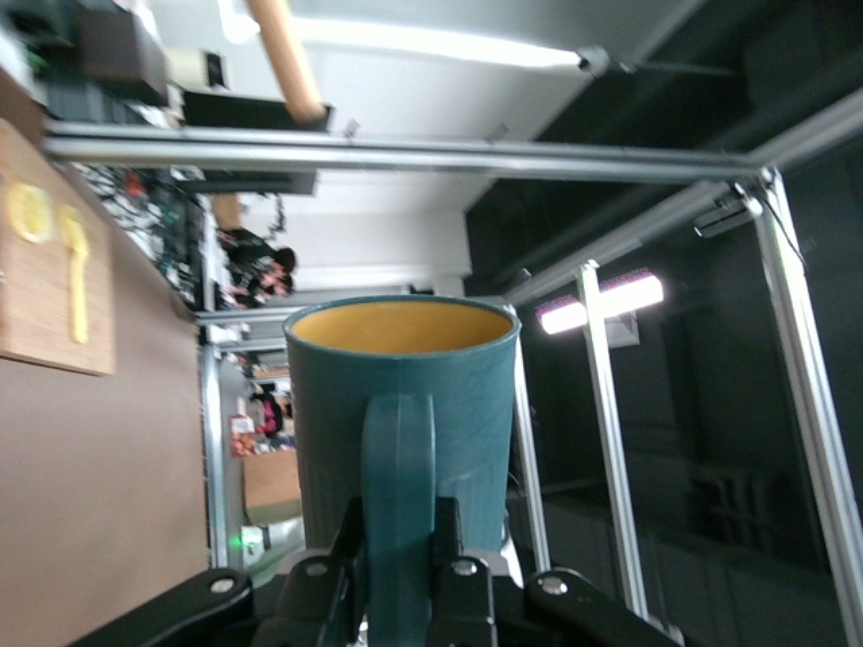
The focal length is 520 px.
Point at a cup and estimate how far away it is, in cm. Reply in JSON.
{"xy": [402, 378], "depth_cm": 14.0}
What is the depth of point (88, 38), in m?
0.641
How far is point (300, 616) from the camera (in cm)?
9.3
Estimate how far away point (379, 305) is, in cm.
20.9
